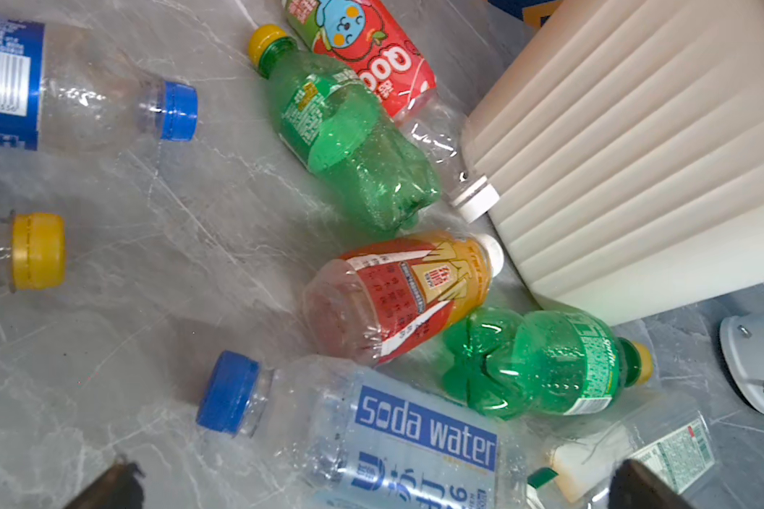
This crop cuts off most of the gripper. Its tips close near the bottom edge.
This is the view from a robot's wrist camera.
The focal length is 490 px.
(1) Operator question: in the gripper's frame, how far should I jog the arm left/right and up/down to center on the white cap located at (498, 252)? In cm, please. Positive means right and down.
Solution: (8.5, 8.1)
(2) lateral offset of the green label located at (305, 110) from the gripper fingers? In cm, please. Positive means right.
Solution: -4.0
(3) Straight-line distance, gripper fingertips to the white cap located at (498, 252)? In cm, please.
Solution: 24.8
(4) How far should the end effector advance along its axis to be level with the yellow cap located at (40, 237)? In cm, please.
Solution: 11.3
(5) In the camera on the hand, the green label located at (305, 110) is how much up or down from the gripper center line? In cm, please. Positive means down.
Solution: -0.8
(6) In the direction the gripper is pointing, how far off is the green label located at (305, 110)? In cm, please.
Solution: 22.9
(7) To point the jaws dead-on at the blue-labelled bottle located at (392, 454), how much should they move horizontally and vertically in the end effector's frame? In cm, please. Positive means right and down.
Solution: (0.8, 9.9)
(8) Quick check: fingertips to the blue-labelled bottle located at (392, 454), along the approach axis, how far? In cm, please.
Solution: 8.8
